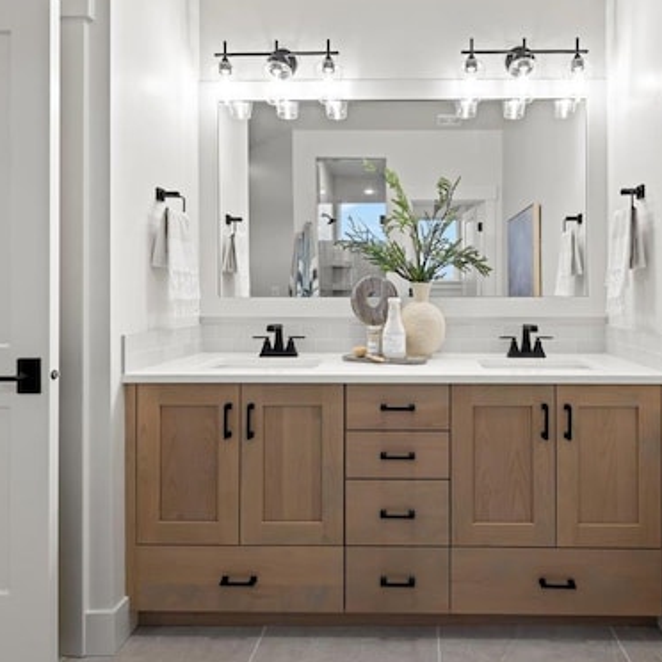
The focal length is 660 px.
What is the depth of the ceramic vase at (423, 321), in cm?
273.5
